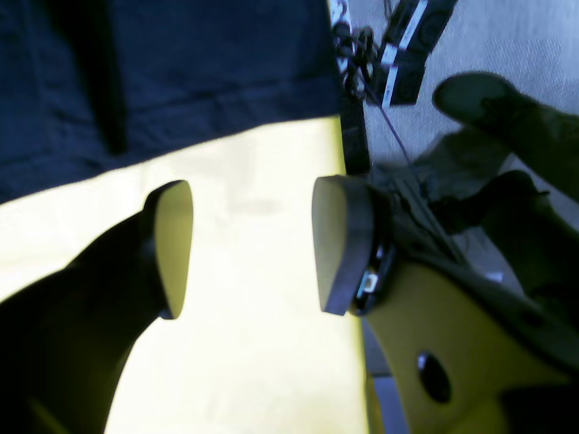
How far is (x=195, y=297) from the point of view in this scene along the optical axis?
25.4cm

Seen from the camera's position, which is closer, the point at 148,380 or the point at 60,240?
the point at 60,240

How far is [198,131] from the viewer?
172 mm

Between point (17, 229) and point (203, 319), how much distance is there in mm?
150

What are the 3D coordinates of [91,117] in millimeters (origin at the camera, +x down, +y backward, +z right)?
(-53, -164, -104)

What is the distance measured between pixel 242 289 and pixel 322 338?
0.102 metres

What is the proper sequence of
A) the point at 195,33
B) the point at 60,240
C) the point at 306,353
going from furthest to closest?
the point at 306,353, the point at 60,240, the point at 195,33

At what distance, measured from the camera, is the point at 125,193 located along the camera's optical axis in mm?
190

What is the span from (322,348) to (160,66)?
275 millimetres

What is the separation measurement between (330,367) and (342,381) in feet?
0.117

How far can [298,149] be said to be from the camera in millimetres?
185

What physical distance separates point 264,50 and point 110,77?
7.7cm

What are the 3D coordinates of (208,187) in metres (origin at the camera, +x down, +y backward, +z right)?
(-0.018, -0.194, -0.049)

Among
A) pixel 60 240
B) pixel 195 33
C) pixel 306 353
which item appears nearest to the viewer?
pixel 195 33

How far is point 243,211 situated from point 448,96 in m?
0.868

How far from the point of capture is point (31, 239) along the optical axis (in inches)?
7.98

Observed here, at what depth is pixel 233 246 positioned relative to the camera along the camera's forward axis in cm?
22.4

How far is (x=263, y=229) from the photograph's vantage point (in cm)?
21.7

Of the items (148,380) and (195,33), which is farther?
(148,380)

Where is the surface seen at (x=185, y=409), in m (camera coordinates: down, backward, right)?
(0.234, -0.383, -0.126)

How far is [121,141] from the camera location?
0.172 meters

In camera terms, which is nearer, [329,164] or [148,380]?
[329,164]

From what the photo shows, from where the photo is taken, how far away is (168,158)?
0.590 feet
